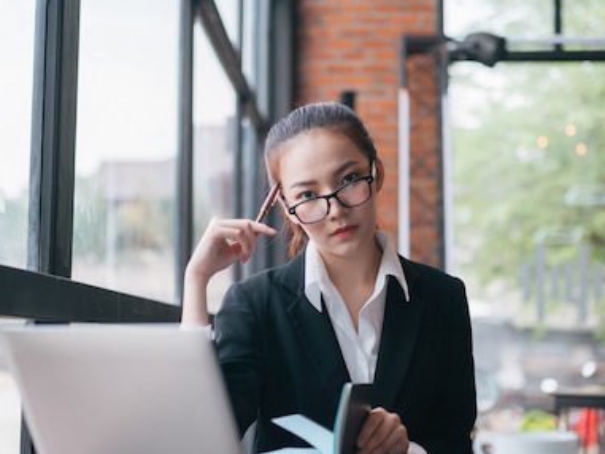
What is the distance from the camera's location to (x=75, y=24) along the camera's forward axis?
1.90 metres

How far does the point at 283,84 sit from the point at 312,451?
4.90 m

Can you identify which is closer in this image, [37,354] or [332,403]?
[37,354]

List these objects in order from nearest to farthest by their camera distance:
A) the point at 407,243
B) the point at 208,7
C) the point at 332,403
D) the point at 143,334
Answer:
the point at 143,334 → the point at 332,403 → the point at 208,7 → the point at 407,243

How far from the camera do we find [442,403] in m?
1.78

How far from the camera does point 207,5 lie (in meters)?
3.58

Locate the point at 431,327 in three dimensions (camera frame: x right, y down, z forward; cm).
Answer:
(22, 17, 179)

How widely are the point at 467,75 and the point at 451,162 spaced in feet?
2.01

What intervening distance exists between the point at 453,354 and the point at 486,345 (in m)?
4.42

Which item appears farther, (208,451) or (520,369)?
(520,369)

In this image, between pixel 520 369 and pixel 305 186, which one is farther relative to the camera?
pixel 520 369

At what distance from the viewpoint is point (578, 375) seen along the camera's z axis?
6043 mm

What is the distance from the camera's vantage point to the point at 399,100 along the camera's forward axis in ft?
20.2

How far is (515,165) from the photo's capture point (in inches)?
247

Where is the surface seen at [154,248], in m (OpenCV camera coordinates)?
(-0.42, 0.06, 2.94)

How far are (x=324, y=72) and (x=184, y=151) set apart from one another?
10.6 ft

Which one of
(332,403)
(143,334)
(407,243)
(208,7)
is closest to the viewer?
(143,334)

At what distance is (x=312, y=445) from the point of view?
1545 millimetres

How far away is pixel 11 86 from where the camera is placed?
5.50 feet

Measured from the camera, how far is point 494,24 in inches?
252

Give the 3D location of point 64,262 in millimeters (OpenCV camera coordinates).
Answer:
(-420, 63, 1812)

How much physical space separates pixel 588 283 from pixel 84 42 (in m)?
4.54

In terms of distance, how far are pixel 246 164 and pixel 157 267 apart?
2.17 m
